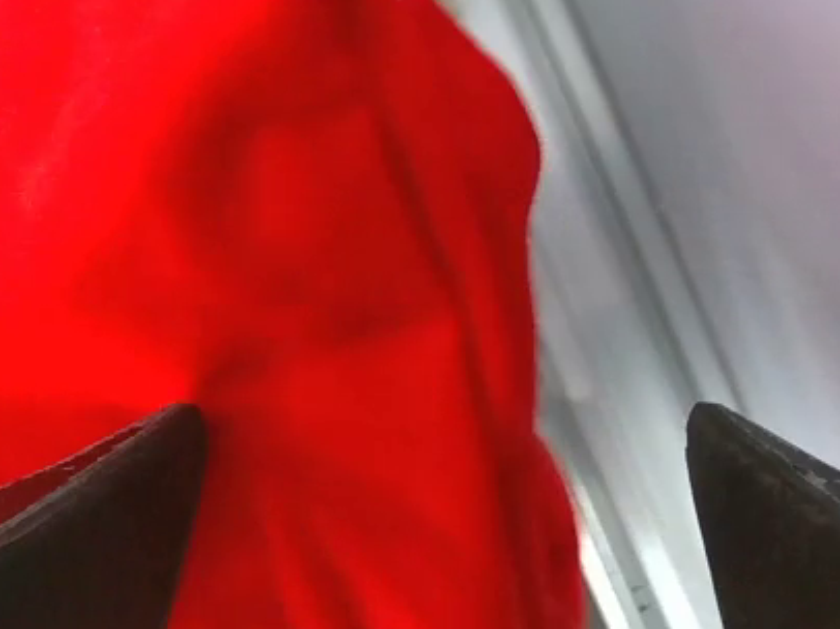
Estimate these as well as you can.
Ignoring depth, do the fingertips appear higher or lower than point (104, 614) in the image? Higher.
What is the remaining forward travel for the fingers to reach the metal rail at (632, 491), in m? About 0.017 m.
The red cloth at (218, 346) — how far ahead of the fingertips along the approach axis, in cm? About 0.8 cm.
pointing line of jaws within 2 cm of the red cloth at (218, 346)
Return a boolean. False
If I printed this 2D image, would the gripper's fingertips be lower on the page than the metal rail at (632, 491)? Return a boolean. False.
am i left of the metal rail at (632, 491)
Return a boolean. True
